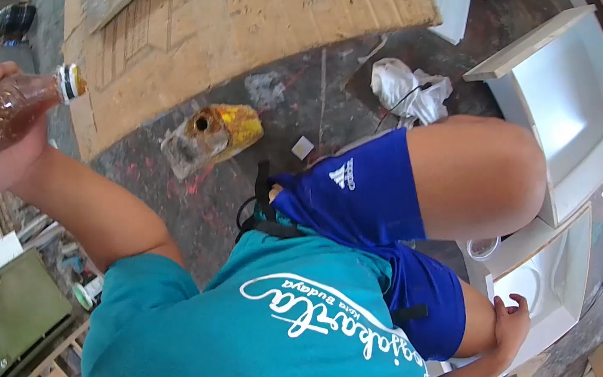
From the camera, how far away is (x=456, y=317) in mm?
391

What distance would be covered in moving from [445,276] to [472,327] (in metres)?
0.123

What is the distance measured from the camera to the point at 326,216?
377 millimetres

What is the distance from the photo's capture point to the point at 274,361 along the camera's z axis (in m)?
0.163

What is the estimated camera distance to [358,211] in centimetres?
33.4

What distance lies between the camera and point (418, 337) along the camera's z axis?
1.344ft

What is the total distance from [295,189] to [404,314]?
316 mm

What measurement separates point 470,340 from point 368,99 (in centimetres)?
61.5

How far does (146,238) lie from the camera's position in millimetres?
270

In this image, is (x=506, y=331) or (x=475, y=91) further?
(x=475, y=91)

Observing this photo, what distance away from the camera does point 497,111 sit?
1.797 feet

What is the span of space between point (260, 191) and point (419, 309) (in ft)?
1.243

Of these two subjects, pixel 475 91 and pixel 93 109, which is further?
pixel 475 91

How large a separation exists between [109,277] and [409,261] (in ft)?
1.690

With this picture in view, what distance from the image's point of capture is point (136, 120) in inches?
14.31

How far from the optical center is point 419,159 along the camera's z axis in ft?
0.841

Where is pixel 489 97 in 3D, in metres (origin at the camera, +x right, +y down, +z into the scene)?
(0.522, -0.262, 0.551)

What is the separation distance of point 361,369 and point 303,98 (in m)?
0.647

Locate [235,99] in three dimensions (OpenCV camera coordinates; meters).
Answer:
(-0.187, -0.262, 0.707)

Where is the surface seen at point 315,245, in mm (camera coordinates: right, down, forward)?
(20, 81, 366)
